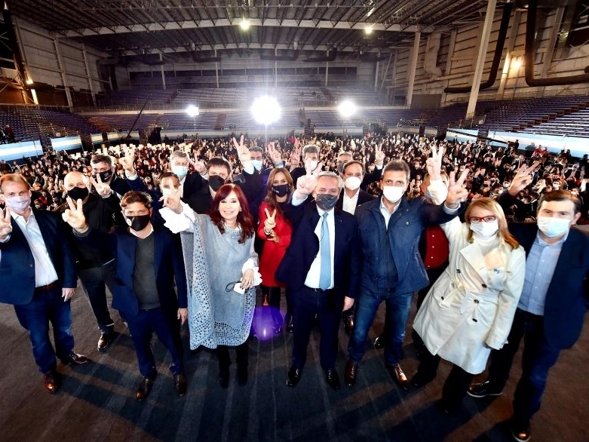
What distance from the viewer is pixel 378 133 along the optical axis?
2496 centimetres

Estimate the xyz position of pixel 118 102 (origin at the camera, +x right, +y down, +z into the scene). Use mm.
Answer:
(-20349, -13668, 32456)

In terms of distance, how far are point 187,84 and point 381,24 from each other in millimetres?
24321

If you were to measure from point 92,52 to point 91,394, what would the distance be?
40.0 m

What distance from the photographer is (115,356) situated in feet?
9.76

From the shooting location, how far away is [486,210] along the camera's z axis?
6.59 ft

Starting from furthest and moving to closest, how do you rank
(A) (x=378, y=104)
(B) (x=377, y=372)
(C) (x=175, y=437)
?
(A) (x=378, y=104)
(B) (x=377, y=372)
(C) (x=175, y=437)

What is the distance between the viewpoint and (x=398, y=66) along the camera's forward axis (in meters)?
34.3

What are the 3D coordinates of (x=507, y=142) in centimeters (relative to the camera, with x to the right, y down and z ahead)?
(1021, -375, 1365)

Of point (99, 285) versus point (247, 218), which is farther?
point (99, 285)

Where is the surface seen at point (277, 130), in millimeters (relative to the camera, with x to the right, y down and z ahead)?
(-1712, -8919, 27654)

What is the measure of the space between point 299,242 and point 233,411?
1.56 metres

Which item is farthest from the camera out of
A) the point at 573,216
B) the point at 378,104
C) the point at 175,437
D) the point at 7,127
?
the point at 378,104

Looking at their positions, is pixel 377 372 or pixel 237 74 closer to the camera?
pixel 377 372

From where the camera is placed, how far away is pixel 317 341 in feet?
10.5

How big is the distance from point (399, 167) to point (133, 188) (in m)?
2.94

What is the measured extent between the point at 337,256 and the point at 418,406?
150 centimetres

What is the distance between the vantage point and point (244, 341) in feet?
8.41

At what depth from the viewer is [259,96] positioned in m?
34.0

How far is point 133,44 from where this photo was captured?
30.0 m

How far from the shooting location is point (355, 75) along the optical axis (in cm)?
3798

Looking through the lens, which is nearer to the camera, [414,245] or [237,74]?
[414,245]

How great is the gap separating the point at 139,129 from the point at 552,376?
31.5 metres
